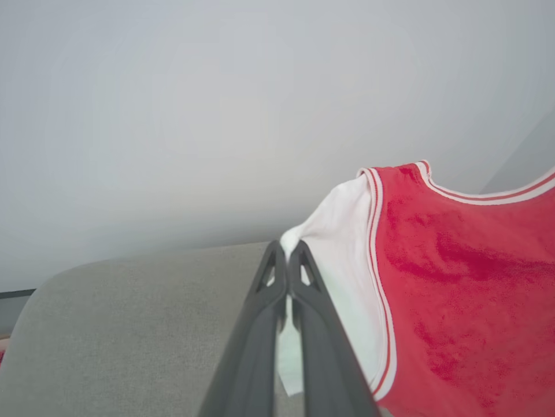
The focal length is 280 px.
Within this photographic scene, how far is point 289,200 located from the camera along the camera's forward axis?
0.605 m

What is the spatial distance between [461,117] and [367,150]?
173 mm

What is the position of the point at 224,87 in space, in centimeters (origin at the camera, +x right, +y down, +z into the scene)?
(-7.4, -16.9, 39.3)

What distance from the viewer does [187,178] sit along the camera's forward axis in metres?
0.522

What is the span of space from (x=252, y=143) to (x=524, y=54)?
1.469ft

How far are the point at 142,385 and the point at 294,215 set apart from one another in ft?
1.362

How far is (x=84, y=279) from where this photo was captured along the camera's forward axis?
0.422m

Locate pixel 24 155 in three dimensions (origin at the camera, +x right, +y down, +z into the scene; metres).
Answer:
(-0.389, -0.081, 0.436)

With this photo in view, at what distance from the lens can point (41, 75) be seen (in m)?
0.348

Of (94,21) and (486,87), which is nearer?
(94,21)

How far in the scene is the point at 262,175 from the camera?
540mm

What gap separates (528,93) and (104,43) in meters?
0.654

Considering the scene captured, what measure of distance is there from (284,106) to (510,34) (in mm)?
342

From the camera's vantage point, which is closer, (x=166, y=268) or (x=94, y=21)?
(x=94, y=21)

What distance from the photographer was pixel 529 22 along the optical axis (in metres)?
0.353

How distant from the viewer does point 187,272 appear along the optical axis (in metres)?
0.431

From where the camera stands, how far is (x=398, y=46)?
370mm

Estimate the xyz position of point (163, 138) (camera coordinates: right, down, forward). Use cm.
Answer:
(-17.9, -11.0, 44.8)

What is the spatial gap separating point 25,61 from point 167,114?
0.169m

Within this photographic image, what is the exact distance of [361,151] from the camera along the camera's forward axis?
20.44 inches
